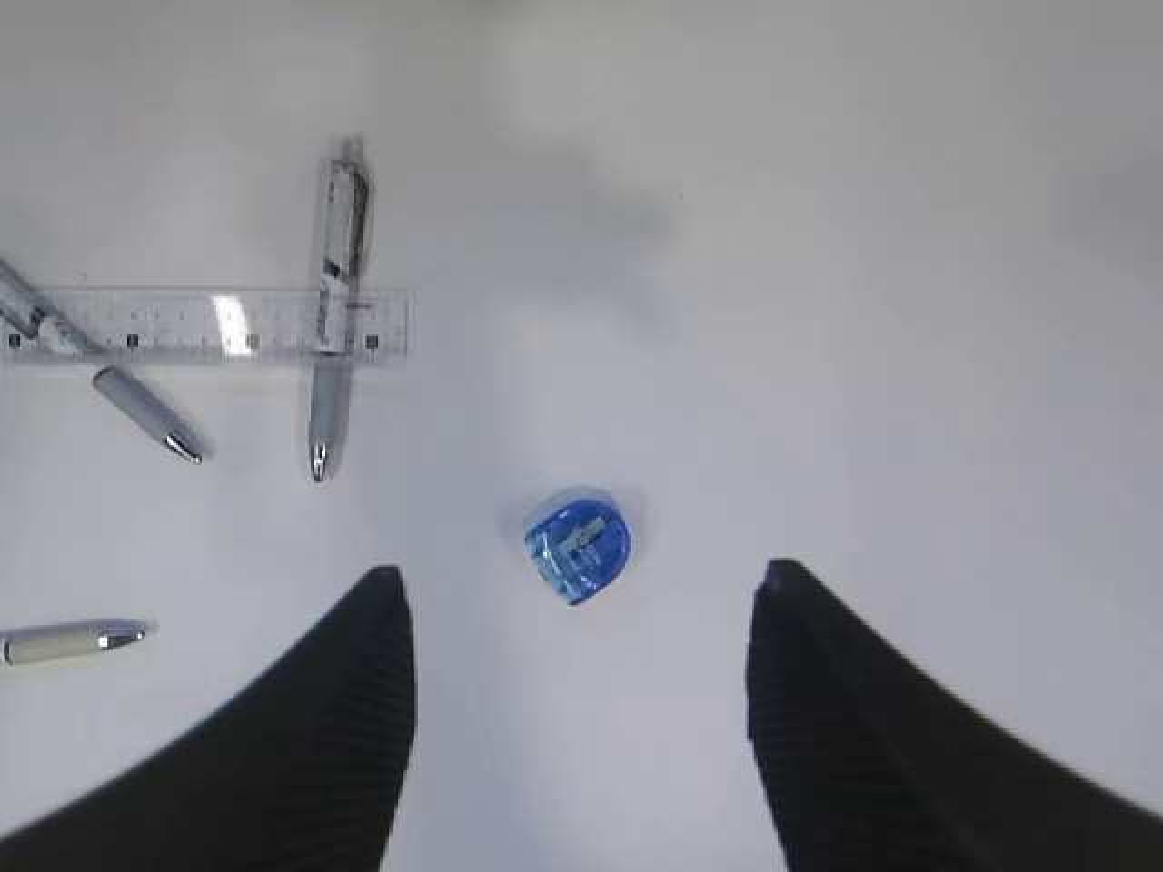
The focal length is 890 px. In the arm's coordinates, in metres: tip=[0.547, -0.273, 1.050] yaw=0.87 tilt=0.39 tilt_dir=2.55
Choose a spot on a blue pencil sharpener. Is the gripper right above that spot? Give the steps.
Blue pencil sharpener: pixel (578, 549)
Going straight down, the gripper lands at: (592, 435)
Offset right in the picture ≈ -0.007 m
Offset up in the picture ≈ -0.045 m
Picture right, in the arm's axes = (cos(yaw), sin(yaw)) = (cos(0.87), sin(0.87)) = (0.645, 0.764)
Picture up, in the arm's axes = (-sin(yaw), cos(yaw)) = (-0.764, 0.645)
Move = offset right × picture right + offset up × picture up = -0.007 × (0.645, 0.764) + (-0.045) × (-0.764, 0.645) = (0.030, -0.034) m
Goal = tip + move = (0.547, -0.273) + (0.030, -0.034) = (0.577, -0.307) m
Distance to move = √(0.030² + (-0.034)²) = 0.045 m
Lined up (within 0.02 m)? 0.045 ≥ 0.02, so no
